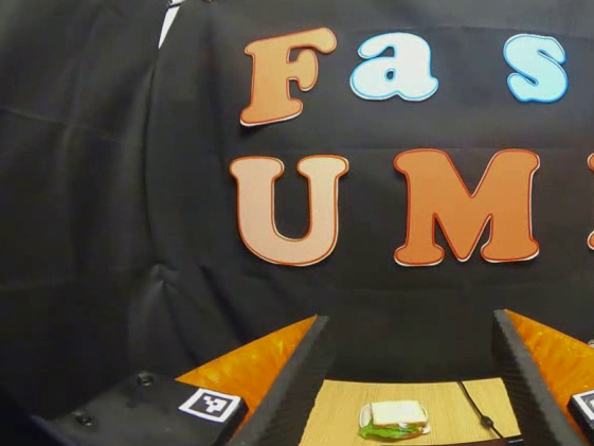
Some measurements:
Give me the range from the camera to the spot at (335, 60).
807 millimeters
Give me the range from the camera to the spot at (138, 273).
792 millimeters
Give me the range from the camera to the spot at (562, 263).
637 millimeters
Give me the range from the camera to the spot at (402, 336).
787 millimeters
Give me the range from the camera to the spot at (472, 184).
701 millimeters
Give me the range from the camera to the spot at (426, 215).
739 millimeters
